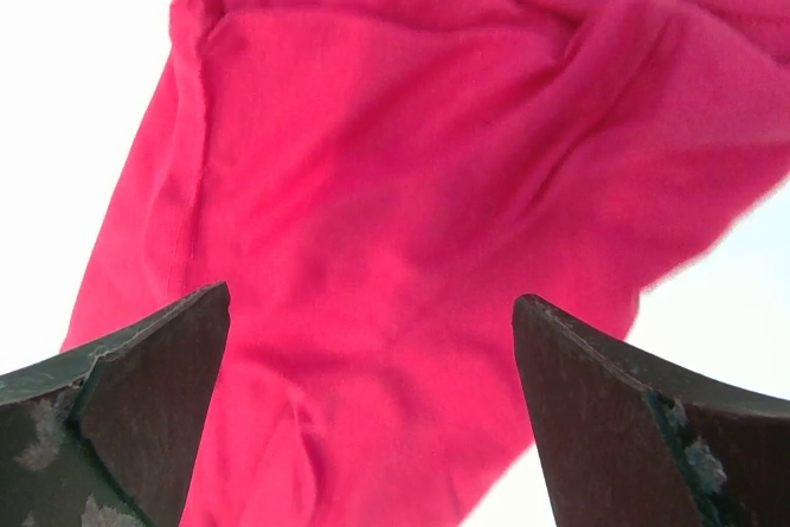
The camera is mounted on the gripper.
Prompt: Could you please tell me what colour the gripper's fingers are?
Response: The gripper's fingers are dark, a blackish brown with some worn, lighter patches.

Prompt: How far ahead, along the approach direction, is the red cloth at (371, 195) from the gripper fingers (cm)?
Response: Estimated 6.9 centimeters.

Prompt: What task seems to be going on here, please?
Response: Handling or folding a cloth

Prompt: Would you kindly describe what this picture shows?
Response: Two dark gripper fingers reach in from the bottom corners over a wrinkled, bright pinkish-red cloth lying on a plain white surface.

